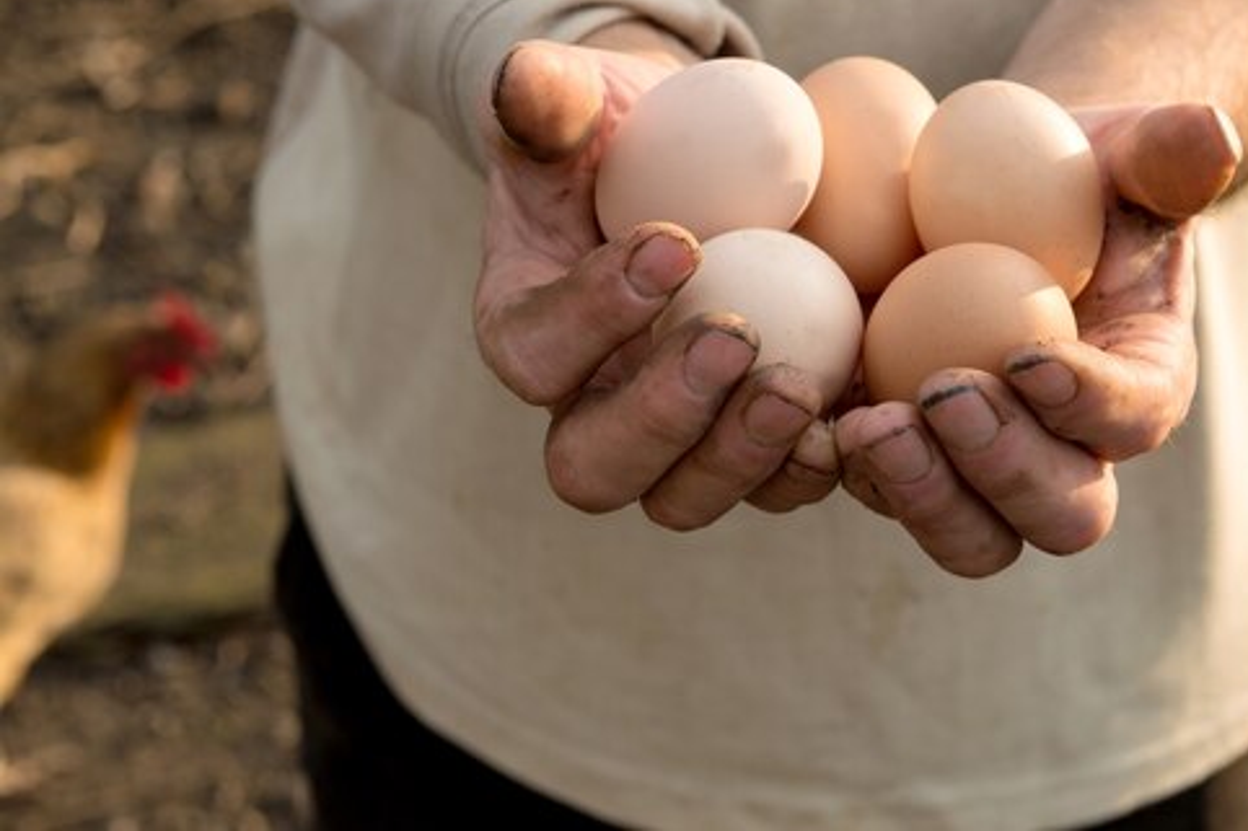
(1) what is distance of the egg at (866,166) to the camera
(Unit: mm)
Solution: 920
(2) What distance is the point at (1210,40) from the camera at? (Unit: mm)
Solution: 932
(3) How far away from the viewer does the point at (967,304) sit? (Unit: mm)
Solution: 858
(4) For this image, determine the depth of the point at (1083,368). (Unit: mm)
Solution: 801
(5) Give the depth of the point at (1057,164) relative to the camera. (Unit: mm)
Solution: 880
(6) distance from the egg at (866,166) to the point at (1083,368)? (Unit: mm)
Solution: 135
